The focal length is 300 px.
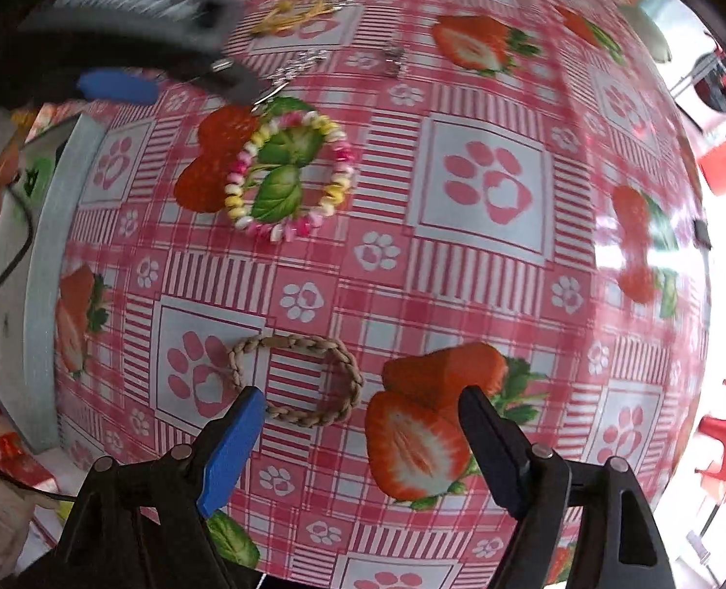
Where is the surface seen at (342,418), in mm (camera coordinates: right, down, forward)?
(-9, 56, 128)

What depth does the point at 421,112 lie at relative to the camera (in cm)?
13.7

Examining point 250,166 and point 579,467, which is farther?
point 250,166

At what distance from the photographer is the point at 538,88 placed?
0.134 m

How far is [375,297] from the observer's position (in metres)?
0.132

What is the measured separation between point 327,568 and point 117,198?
27.6 cm

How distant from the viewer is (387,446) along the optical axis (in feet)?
0.412

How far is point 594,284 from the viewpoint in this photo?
124 mm

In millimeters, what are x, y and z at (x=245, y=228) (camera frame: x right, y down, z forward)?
(-56, -32, 133)

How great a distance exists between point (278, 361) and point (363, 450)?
0.058 m

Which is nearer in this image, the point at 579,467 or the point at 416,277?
the point at 579,467

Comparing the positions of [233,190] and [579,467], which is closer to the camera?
[579,467]

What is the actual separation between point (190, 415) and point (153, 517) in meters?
0.099

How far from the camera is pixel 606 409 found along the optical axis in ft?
0.390

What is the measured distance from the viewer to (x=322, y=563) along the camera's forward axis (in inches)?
4.76

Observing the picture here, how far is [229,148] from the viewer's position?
0.142 metres

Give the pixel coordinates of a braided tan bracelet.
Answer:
(296,377)

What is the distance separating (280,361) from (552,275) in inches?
5.46
